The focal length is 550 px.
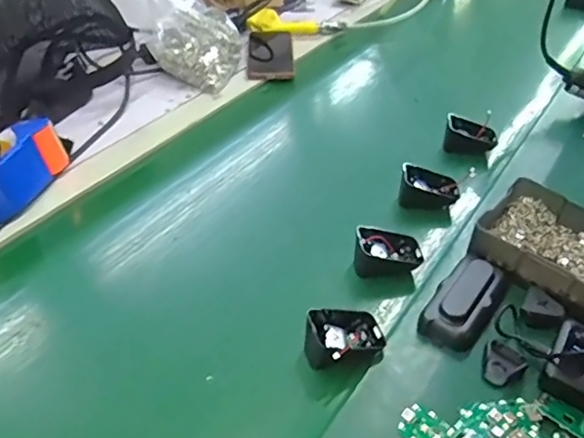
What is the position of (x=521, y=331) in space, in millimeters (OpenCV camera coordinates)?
(213, 105, 506)

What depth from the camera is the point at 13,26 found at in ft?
2.646

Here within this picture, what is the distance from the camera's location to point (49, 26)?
2.691ft

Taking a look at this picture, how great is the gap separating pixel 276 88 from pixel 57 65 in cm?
34.7

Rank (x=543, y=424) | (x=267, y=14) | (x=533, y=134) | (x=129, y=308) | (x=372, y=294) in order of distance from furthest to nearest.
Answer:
(x=267, y=14), (x=533, y=134), (x=129, y=308), (x=372, y=294), (x=543, y=424)

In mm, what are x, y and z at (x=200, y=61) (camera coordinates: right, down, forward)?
(-140, -241, 850)

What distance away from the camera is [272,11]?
3.315ft

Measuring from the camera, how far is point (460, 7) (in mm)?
1585

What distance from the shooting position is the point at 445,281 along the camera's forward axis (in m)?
0.524

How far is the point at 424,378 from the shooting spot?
464 mm

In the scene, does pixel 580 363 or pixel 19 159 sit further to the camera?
pixel 19 159

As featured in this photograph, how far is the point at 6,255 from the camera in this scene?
653 millimetres

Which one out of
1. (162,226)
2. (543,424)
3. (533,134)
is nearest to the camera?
(543,424)

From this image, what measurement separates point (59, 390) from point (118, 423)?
0.083 metres

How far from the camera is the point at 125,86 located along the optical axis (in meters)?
0.873

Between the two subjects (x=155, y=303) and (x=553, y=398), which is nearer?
(x=553, y=398)

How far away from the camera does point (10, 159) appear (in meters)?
0.620

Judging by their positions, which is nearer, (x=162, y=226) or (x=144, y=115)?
(x=162, y=226)

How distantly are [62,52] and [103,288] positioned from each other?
0.419 meters

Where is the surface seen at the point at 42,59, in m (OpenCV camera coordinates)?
(-0.393, -0.250, 0.881)

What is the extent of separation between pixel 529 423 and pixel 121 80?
753mm

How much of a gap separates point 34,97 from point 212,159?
28.8cm

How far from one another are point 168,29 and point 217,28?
7.6 cm
